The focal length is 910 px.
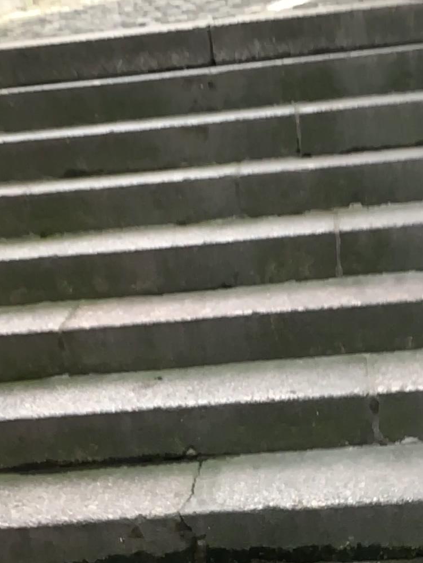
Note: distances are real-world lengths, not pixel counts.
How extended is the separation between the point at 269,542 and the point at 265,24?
2.35 m

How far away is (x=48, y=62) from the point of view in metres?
4.01

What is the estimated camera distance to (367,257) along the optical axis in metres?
2.90

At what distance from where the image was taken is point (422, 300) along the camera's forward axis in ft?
8.84

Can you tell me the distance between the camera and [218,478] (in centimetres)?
234

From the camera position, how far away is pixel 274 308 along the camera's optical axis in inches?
109

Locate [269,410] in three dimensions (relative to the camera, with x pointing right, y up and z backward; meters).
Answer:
(0.16, -0.35, -2.47)

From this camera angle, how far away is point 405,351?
103 inches

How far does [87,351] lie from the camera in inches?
110

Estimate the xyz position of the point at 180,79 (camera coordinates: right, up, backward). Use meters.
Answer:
(-0.13, 0.83, -3.84)

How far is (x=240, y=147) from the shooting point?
137 inches

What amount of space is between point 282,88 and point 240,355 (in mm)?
1466

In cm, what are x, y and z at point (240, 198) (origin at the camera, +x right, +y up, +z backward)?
(10, 29, -324)

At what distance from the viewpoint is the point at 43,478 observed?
2468 millimetres
